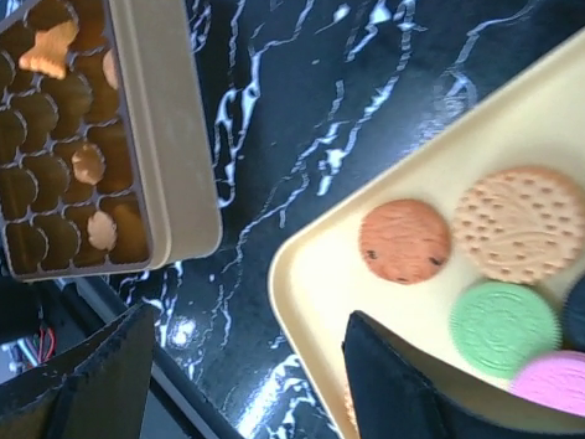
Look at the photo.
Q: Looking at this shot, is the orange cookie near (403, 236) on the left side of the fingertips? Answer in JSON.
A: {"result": false}
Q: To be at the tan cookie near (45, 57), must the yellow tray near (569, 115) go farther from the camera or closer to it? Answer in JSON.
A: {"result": "farther"}
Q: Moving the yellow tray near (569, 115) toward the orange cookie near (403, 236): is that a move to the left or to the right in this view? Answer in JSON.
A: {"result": "left"}
